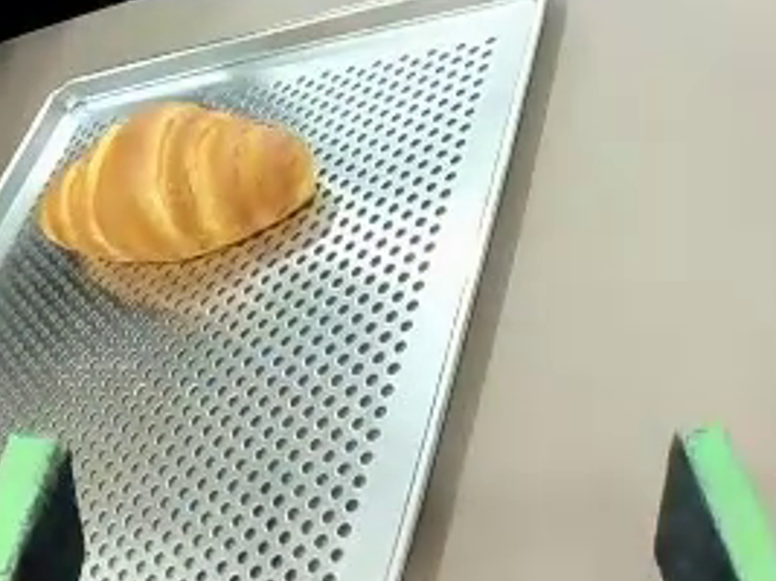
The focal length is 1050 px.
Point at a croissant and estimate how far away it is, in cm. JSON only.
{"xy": [181, 178], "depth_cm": 40.4}
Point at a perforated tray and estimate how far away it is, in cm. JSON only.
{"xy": [248, 396], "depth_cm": 36.2}
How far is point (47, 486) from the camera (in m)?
0.12
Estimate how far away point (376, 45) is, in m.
0.47
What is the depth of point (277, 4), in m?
0.54
